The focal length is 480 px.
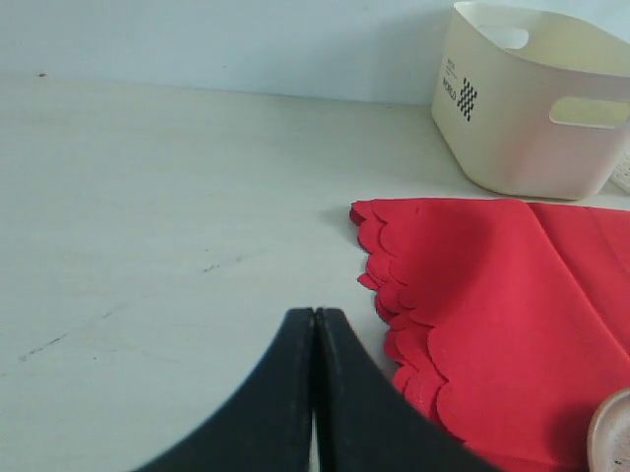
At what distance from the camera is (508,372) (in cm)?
31.6

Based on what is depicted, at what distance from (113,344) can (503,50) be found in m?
0.41

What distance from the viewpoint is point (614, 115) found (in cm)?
46.3

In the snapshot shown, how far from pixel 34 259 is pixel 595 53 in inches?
24.10

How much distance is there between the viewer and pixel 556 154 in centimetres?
46.5

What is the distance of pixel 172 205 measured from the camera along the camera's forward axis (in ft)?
1.44

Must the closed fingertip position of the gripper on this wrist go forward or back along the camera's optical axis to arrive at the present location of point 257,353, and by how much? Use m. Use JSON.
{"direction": "forward", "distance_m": 0.197}

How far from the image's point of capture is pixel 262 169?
0.50 metres

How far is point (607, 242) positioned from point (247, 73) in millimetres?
457

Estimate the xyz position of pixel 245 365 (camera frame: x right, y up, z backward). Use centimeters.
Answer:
(-4.3, -9.6, -30.9)

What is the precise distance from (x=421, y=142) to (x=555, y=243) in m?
0.22

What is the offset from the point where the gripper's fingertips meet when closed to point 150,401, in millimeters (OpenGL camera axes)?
(-96, -77, -163)

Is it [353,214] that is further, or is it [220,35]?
[220,35]

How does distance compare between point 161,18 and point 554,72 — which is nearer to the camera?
point 554,72

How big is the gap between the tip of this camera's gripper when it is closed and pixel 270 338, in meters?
0.22

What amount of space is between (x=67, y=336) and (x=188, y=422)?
102mm

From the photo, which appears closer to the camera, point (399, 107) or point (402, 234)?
point (402, 234)

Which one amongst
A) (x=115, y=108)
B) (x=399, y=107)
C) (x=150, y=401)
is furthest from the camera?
(x=399, y=107)

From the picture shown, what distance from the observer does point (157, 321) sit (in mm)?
329

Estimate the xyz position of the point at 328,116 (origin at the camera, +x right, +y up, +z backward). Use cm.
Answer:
(2.0, 12.7, -62.8)

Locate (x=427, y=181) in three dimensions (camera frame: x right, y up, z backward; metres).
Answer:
(0.123, 0.035, -0.521)

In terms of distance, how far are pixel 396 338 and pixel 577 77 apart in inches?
10.64

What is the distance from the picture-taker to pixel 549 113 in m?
0.44

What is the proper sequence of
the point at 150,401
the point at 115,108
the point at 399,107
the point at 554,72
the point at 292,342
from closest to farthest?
the point at 292,342
the point at 150,401
the point at 554,72
the point at 115,108
the point at 399,107

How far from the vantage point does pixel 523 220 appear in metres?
0.44

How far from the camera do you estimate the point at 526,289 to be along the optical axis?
0.38m

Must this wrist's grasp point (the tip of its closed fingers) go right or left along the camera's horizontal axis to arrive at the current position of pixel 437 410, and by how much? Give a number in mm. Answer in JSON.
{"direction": "right", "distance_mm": 72}
